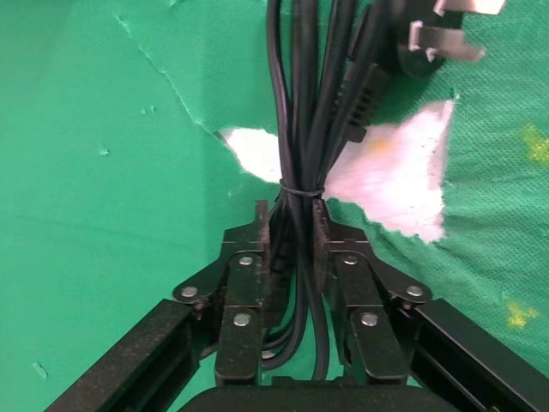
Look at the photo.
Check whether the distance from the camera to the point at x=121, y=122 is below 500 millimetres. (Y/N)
Y

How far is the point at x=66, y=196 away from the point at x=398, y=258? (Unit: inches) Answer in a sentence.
The actual distance between the point at x=66, y=196 and the point at x=398, y=258 is close to 7 inches.

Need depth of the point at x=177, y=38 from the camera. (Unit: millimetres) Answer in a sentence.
Measured from the camera, the point at x=177, y=38 is 172 millimetres away.

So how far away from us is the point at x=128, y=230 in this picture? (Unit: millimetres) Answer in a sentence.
In camera coordinates, the point at x=128, y=230 has a depth of 203 millimetres.

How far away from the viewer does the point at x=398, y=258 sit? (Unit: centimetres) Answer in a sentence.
From where the picture was taken, the point at x=398, y=258 is about 16 centimetres away.

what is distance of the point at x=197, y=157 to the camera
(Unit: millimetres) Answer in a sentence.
In this image, the depth of the point at x=197, y=157 is roughly 181 millimetres.

